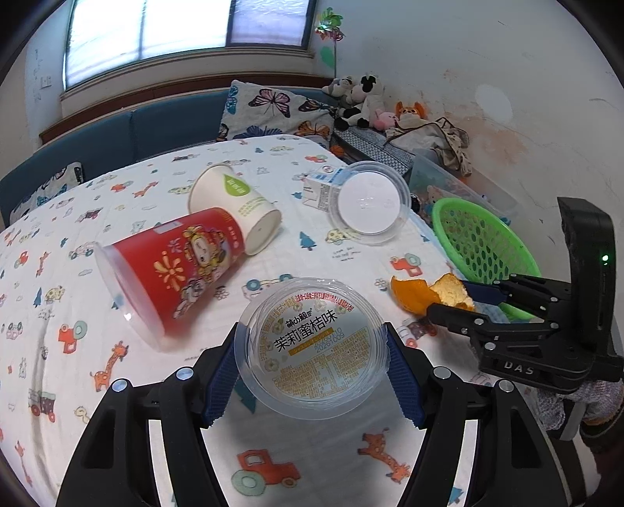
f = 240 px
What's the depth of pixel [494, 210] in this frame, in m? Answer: Maybe 0.572m.
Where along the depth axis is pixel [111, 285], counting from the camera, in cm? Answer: Maybe 16.0cm.
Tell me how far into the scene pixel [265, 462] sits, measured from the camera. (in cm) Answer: 11.6cm from the camera.
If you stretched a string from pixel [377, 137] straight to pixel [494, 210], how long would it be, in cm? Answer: 71.6cm
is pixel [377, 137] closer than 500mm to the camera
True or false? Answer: False
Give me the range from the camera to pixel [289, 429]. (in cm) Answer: Roughly 13.6cm from the viewpoint.
